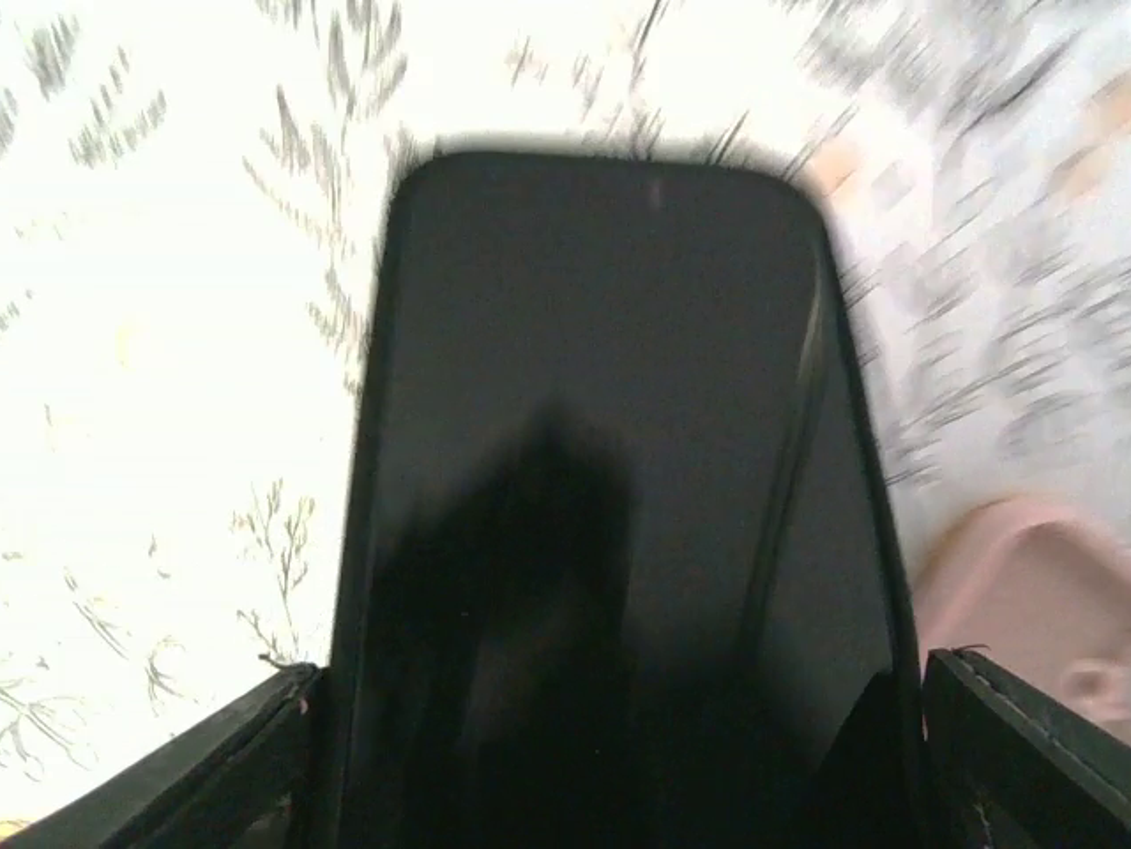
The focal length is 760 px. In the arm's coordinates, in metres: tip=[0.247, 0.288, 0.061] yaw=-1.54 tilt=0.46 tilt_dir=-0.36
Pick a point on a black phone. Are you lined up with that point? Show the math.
Black phone: pixel (610, 478)
Spot straight below the gripper: (598, 621)
Offset right in the image ≈ 0.003 m
Offset up in the image ≈ 0.025 m
Image right, in the arm's axes = (cos(yaw), sin(yaw)) = (cos(-1.54), sin(-1.54)) = (0.031, -1.000)
Image up, in the arm's axes = (-sin(yaw), cos(yaw)) = (1.000, 0.031)
Move = offset right * image right + offset up * image up = 0.003 * (0.031, -1.000) + 0.025 * (1.000, 0.031) = (0.025, -0.002) m
Target = tip + move = (0.247, 0.288) + (0.025, -0.002) = (0.272, 0.286) m
Distance to move = sqrt(0.025^2 + (-0.002)^2) = 0.025 m
Lined up (within 0.02 m)? 0.025 >= 0.02, so no
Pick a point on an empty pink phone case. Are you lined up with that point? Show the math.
Empty pink phone case: pixel (1087, 628)
Spot straight below the gripper: (598, 621)
Offset right in the image ≈ 0.107 m
Offset up in the image ≈ -0.010 m
Image right, in the arm's axes = (cos(yaw), sin(yaw)) = (cos(-1.54), sin(-1.54)) = (0.031, -1.000)
Image up, in the arm's axes = (-sin(yaw), cos(yaw)) = (1.000, 0.031)
Move = offset right * image right + offset up * image up = 0.107 * (0.031, -1.000) + (-0.010) * (1.000, 0.031) = (-0.007, -0.107) m
Target = tip + move = (0.247, 0.288) + (-0.007, -0.107) = (0.240, 0.181) m
Distance to move = sqrt((-0.007)^2 + (-0.107)^2) = 0.107 m
Lined up (within 0.02 m)? 0.107 >= 0.02, so no
